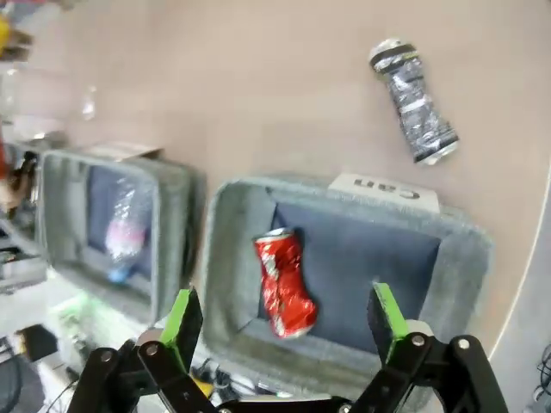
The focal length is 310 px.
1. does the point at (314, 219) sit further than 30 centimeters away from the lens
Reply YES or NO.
YES
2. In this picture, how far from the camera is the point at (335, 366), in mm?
roughly 360 millimeters
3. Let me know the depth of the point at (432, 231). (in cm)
roughly 30.9 centimeters
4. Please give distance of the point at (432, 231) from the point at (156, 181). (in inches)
roughly 12.4 inches
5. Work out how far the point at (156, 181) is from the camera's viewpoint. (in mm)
roughly 343 millimeters
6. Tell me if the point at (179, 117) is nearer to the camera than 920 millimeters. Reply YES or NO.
YES
